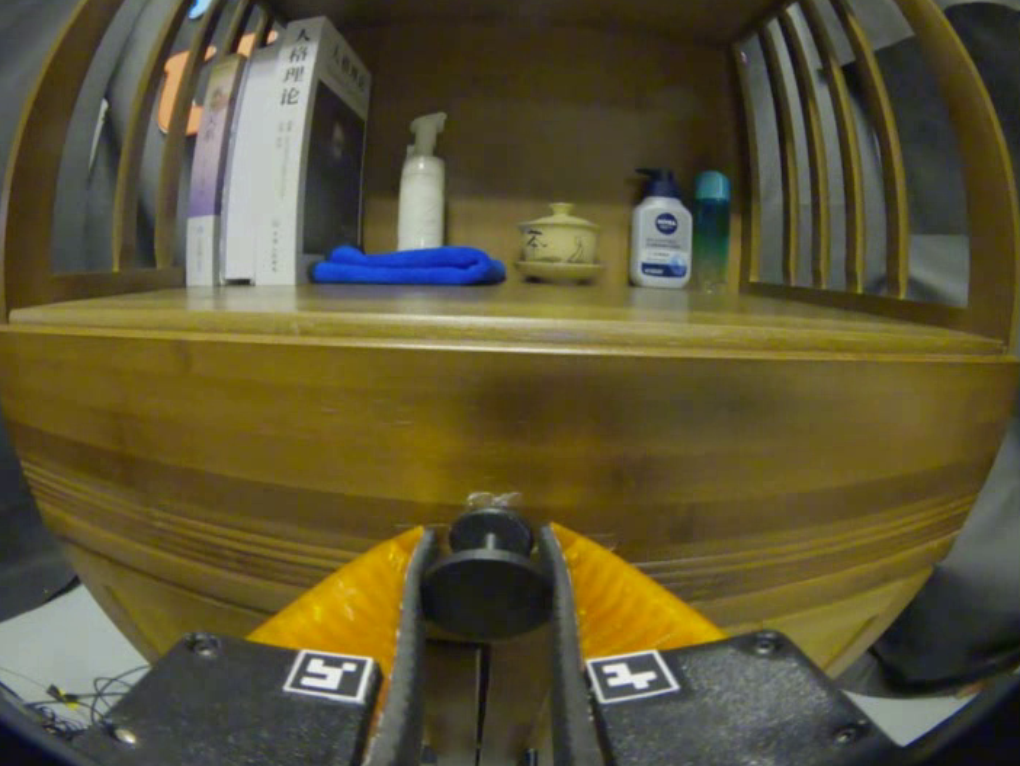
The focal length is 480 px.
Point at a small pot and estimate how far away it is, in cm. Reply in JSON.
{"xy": [558, 237], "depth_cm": 39.8}
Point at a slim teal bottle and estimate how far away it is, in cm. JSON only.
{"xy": [712, 186], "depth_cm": 41.5}
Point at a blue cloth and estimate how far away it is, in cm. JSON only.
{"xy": [448, 266], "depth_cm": 34.4}
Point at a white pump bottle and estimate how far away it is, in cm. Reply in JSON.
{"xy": [422, 172], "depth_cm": 42.4}
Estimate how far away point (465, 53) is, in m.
0.427
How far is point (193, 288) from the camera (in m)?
0.301
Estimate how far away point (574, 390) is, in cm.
13.7
